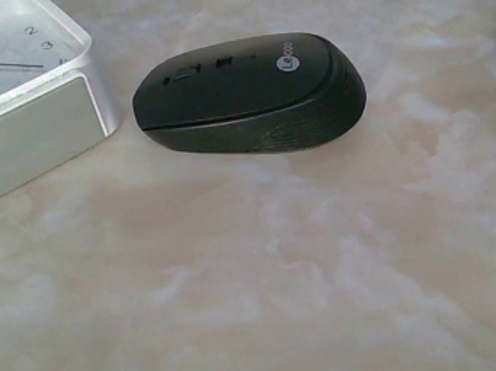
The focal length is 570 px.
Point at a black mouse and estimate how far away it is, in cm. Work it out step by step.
Pixel: (285, 92)
Endpoints: (136, 116), (360, 79)
Size in the image = sqrt((360 - 136)^2 + (116 - 79)^2) = 227 px
Real size: about 9.3 cm
Distance = focal length * real size / size in the image = 570 * 9.3 / 227 = 23.4 cm
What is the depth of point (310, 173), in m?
0.231
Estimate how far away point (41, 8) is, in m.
0.248
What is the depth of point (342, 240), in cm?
20.7
